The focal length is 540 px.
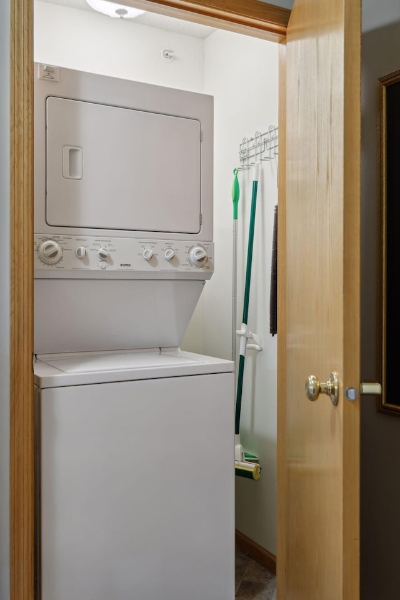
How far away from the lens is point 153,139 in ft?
6.47

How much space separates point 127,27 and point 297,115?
1683 mm

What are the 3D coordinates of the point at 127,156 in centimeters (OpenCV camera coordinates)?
(-26, -51, 193)

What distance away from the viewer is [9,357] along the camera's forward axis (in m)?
1.48

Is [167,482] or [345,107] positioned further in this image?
[167,482]

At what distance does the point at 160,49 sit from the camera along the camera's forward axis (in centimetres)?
301

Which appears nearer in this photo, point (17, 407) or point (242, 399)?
point (17, 407)

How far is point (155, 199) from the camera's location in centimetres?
198

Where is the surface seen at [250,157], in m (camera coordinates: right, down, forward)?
(0.26, -0.72, 2.71)

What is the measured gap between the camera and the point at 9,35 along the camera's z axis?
57.8 inches

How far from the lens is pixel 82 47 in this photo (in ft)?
9.23

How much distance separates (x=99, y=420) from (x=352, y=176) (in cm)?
102

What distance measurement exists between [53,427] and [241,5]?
1.49 meters

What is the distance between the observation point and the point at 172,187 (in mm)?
2016

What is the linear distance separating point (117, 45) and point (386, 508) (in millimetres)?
2576

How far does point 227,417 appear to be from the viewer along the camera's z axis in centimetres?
191

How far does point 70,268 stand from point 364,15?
1354 mm

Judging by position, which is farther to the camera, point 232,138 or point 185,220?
point 232,138

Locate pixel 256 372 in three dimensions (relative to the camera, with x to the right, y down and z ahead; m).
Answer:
(0.28, 0.36, 2.67)

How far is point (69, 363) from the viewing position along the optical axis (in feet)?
6.07

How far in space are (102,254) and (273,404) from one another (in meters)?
1.16

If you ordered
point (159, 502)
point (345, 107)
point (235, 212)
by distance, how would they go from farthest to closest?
point (235, 212), point (159, 502), point (345, 107)

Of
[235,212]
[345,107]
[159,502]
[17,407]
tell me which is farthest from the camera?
[235,212]
